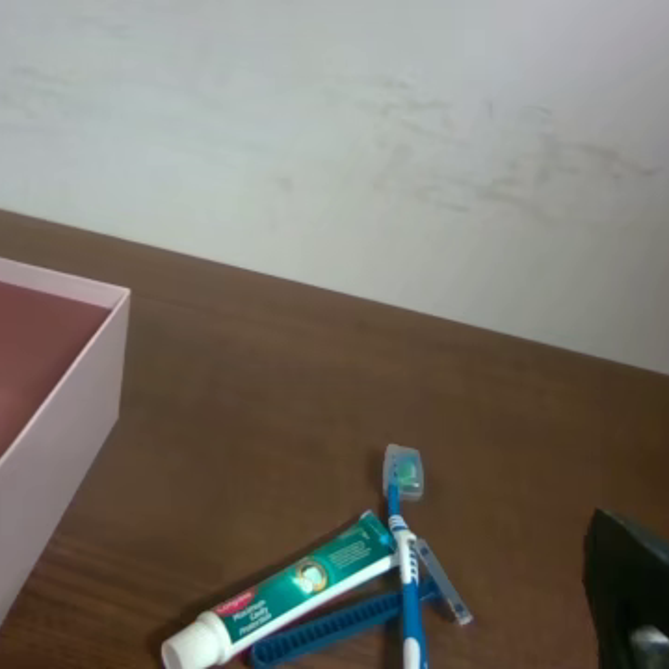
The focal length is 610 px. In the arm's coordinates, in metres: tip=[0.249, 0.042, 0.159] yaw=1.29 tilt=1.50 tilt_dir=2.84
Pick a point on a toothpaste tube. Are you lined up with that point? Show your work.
Toothpaste tube: at (355, 556)
Where the gripper would land if lowered straight down: below the picture
Gap right in the picture ≈ 0.085 m
Gap up in the picture ≈ 0.149 m
Picture right, in the arm's axes = (cos(yaw), sin(yaw)) = (cos(1.29), sin(1.29)) = (0.277, 0.961)
Picture up, in the arm's axes = (-sin(yaw), cos(yaw)) = (-0.961, 0.277)
Move = gap right × picture right + gap up × picture up = 0.085 × (0.277, 0.961) + 0.149 × (-0.961, 0.277) = (-0.120, 0.123) m
Goal = tip + move = (0.249, 0.042) + (-0.120, 0.123) = (0.129, 0.165) m
Distance to move = √((-0.120)² + 0.123²) = 0.172 m
Lined up (within 0.02 m)? 0.172 ≥ 0.02, so no
